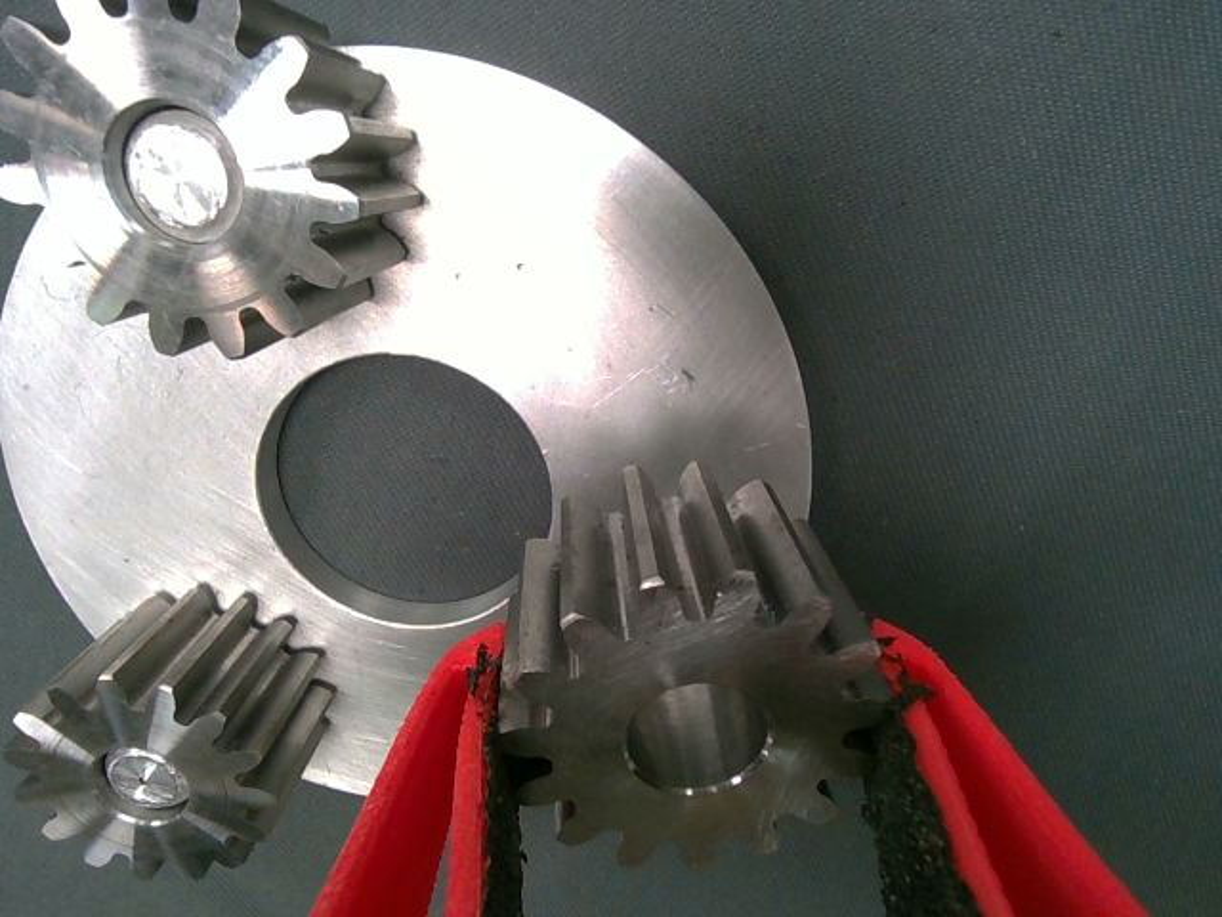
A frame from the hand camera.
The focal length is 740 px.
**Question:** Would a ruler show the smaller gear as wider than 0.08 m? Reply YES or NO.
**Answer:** NO

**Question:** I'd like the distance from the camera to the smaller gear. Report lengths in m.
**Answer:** The distance from the camera to the smaller gear is 0.083 m.

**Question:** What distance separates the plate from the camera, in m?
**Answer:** From the lens, the plate is about 0.117 m away.

